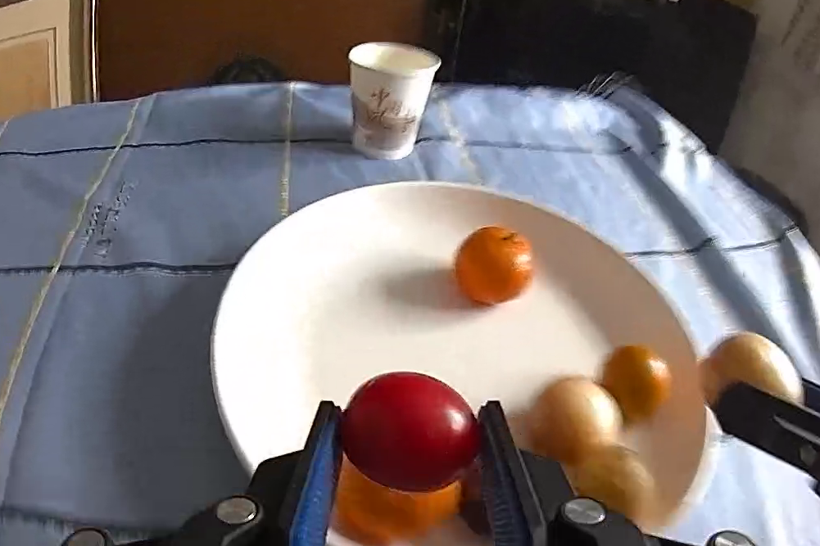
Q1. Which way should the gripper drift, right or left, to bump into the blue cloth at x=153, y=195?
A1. Left

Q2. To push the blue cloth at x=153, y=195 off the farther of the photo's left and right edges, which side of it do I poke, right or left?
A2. Left

